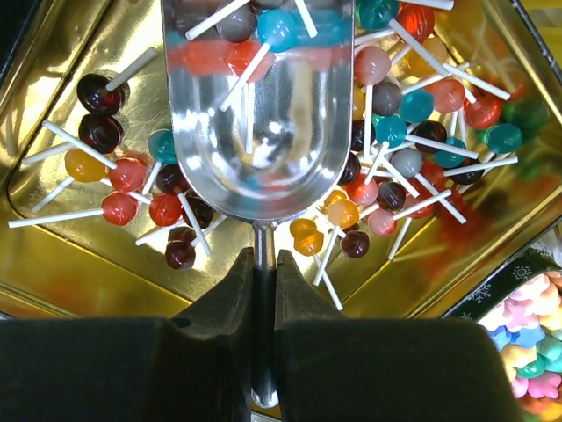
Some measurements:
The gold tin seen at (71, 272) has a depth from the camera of 14.2cm.
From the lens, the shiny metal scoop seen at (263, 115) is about 11.8cm away.
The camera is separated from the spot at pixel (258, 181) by 11.9cm.
